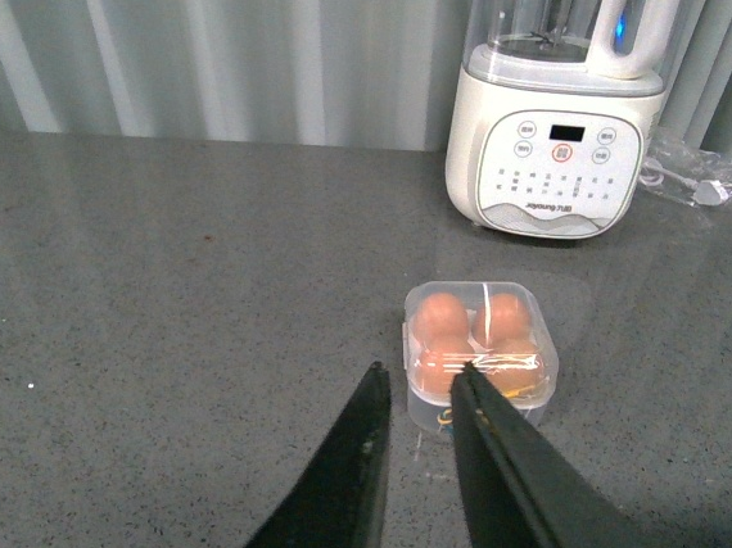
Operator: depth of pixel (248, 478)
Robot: 31.7 cm.
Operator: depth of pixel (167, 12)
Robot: 69.0 cm.
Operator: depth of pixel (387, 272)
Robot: 50.9 cm.
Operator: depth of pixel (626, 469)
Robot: 33.2 cm.
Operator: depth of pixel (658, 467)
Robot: 33.4 cm.
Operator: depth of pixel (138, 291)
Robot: 47.1 cm.
